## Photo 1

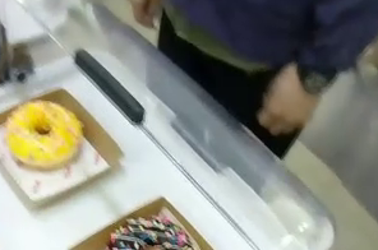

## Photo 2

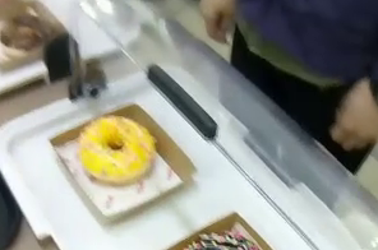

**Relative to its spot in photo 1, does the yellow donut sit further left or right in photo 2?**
right

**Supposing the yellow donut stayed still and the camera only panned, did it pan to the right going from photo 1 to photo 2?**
no

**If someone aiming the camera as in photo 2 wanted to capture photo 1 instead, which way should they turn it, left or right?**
right

